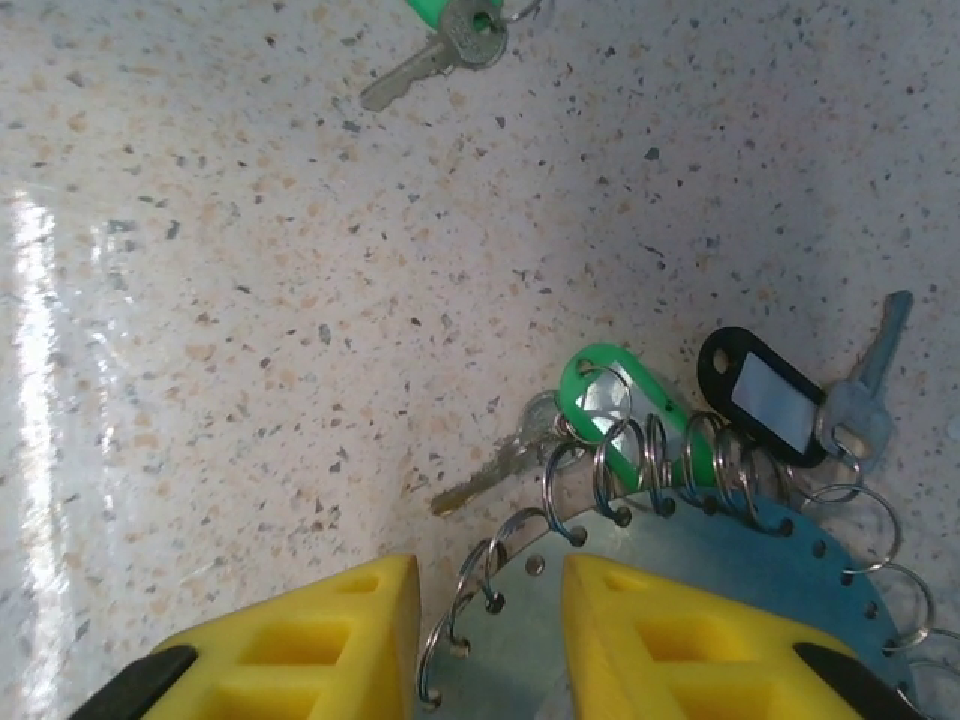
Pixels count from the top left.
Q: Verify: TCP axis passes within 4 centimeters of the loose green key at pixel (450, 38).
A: No.
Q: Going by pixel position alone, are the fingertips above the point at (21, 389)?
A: No.
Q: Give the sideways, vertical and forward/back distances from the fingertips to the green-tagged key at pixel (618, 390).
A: It's 3 centimeters to the right, 1 centimeter up and 5 centimeters forward.
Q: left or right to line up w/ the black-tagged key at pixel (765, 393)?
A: My answer: right.
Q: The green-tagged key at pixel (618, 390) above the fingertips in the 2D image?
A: Yes.
